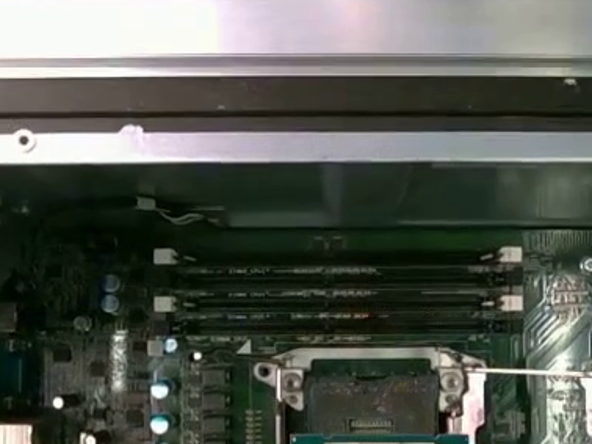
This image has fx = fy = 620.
depth margin the spot at pixel (516, 281) over the spot at pixel (381, 157) (millimeters):
123
the spot at pixel (148, 403) depth from viewpoint (millimeters):
274
the spot at pixel (60, 360) z distance from camera (millimeters):
279
depth reading for the spot at pixel (483, 90) (millimeters):
132
the spot at pixel (129, 300) depth from viewpoint (millimeters):
282
camera-to-spot at pixel (411, 414) distance (millimeters):
261
